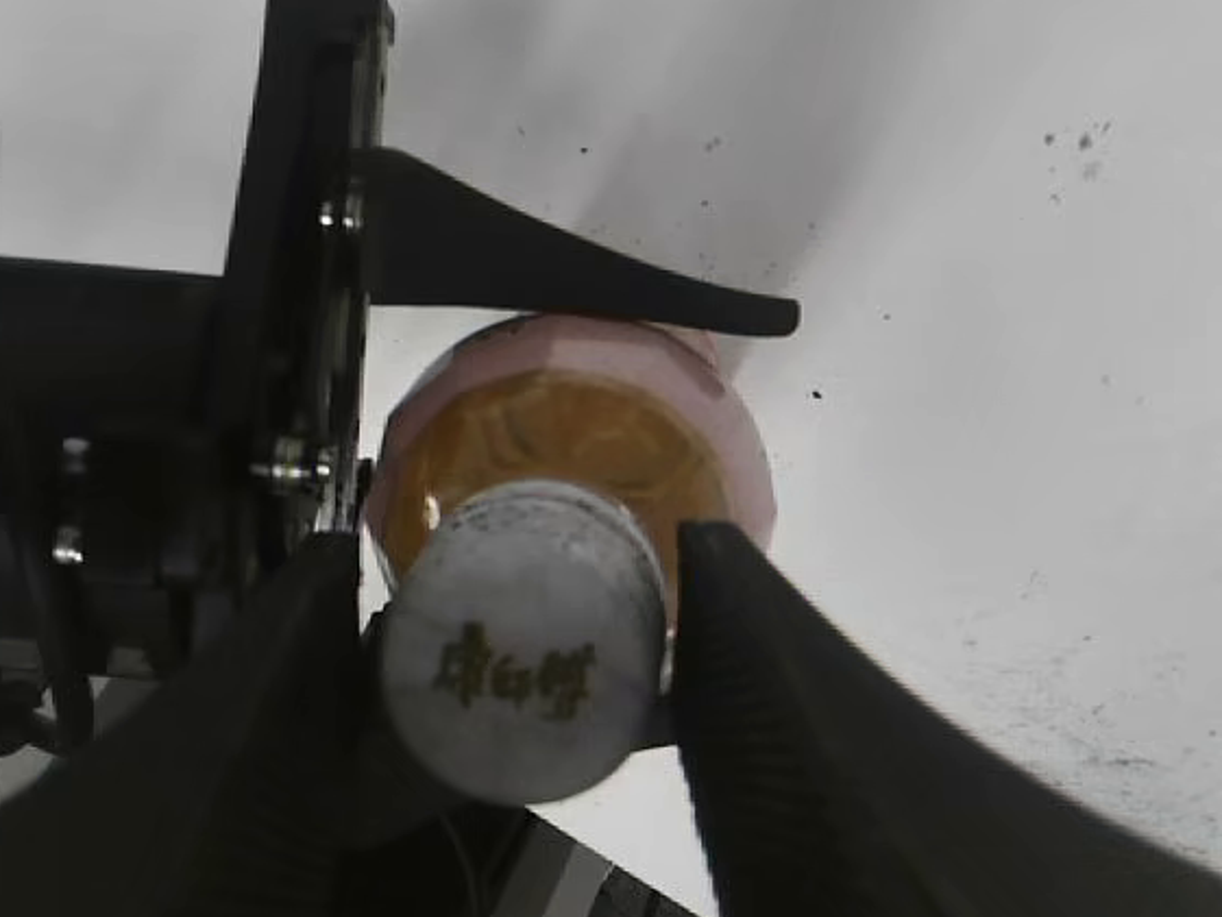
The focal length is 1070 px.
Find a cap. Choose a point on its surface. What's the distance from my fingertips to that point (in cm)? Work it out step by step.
Where the fingertips would meet: pixel (520, 609), depth: about 12.1 cm
Cap: pixel (519, 667), depth: about 10.7 cm
Forward = object depth - fingertip depth = 10.7 - 12.1 = -1.4 cm
Right of the fingertips: about 0.0 cm
Down from the fingertips: about 0.3 cm
Total distance = sqrt(forward^2 + right^2 + down^2) = sqrt((-1.4)^2 + 0.0^2 + 0.3^2) = 1.4 cm
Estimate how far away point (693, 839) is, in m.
0.343
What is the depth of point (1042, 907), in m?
0.057
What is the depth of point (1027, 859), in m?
0.063
